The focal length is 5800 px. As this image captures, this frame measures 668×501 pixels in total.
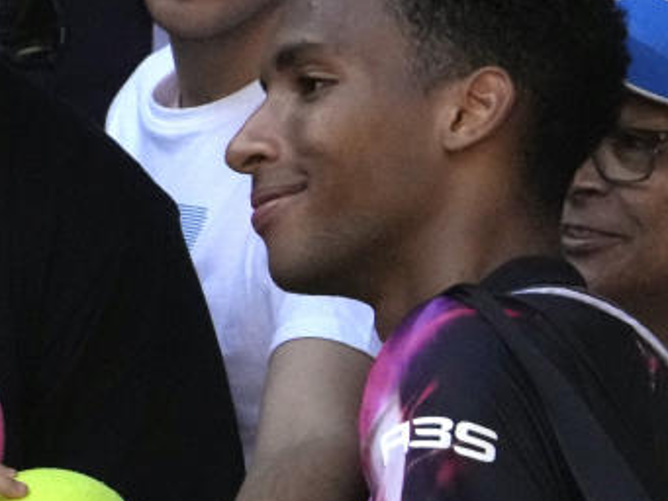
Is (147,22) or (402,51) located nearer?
(402,51)

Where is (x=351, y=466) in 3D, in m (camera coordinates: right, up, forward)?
(0.03, -0.32, 8.54)

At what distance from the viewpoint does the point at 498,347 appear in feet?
21.3

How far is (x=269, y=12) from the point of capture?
33.9 feet

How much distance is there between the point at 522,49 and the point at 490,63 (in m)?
0.09

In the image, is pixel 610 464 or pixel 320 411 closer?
pixel 610 464

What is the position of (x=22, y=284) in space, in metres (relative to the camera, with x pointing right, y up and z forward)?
(-0.47, -0.05, 8.79)

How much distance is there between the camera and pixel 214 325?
9.51 m

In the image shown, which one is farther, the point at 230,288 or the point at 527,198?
the point at 230,288

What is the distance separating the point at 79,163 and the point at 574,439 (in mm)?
2858

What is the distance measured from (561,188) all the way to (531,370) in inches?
52.3

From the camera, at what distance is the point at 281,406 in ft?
29.3

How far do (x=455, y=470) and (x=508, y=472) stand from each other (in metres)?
0.06

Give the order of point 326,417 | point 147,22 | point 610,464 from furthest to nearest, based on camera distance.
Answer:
point 147,22 → point 326,417 → point 610,464

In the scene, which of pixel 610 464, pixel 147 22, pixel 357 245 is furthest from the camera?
pixel 147 22

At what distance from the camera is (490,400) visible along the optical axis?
639 centimetres

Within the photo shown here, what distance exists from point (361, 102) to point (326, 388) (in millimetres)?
1380

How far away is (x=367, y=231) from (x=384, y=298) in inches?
3.7

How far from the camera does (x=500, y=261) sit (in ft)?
24.4

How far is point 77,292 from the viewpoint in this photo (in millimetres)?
8806

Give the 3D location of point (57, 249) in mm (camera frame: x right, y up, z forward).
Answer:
(-423, 2, 8869)

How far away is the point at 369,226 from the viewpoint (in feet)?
24.6

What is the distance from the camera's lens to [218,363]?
8.99 meters
